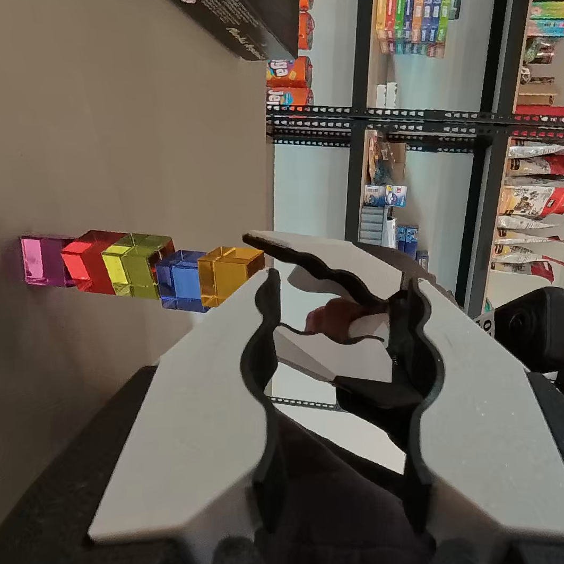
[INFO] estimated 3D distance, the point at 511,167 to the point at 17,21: 180.7 centimetres
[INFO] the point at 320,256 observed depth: 24.2 centimetres
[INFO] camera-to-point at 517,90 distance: 144.6 centimetres
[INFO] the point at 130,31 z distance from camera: 31.7 centimetres
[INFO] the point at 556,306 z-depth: 20.2 centimetres
